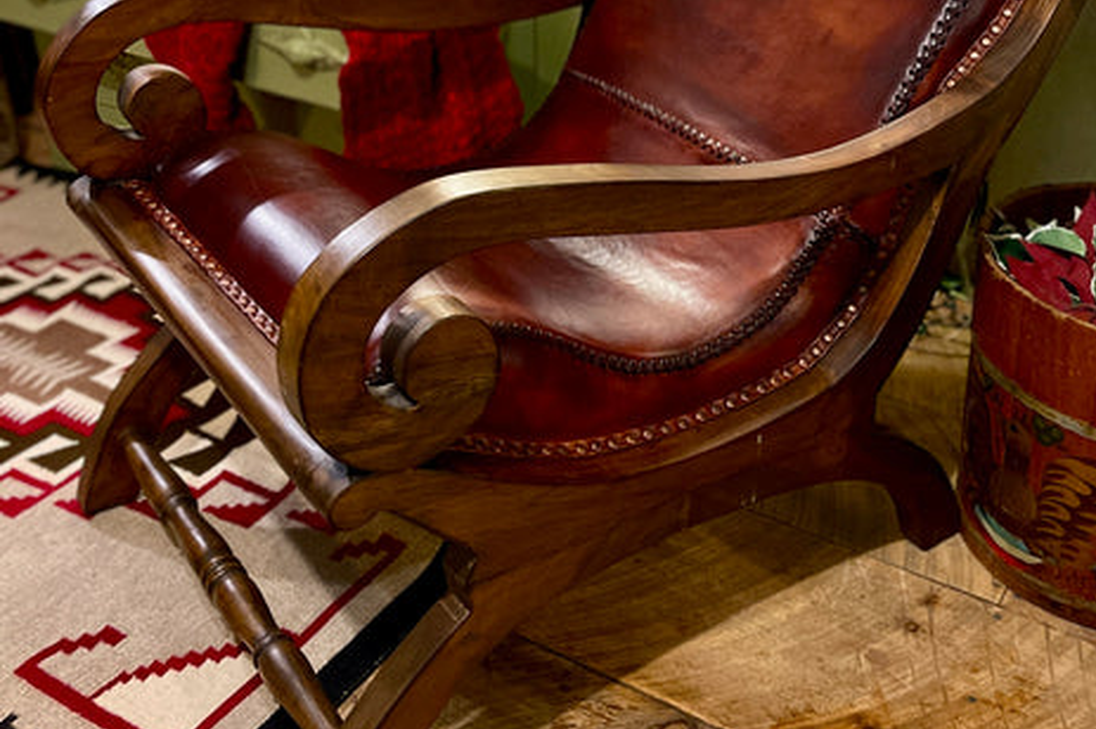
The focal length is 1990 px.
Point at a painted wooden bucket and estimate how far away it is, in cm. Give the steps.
Location: (1073, 441)
Edges: (1054, 185), (1092, 626)
Span in the image = sqrt((1092 - 1054)^2 + (626 - 185)^2) = 443 px
True span: about 35.5 cm
Depth = focal length * true span / span in the image = 1990 * 35.5 / 443 = 159.5 cm
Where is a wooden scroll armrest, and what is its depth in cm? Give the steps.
Location: (533, 209)
Edges: (285, 365), (1009, 81)
Span in the image = sqrt((1009 - 285)^2 + (365 - 81)^2) = 778 px
True span: about 50.3 cm
Depth = focal length * true span / span in the image = 1990 * 50.3 / 778 = 128.7 cm
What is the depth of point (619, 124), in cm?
170.1
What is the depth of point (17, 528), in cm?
174.3
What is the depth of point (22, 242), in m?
2.216
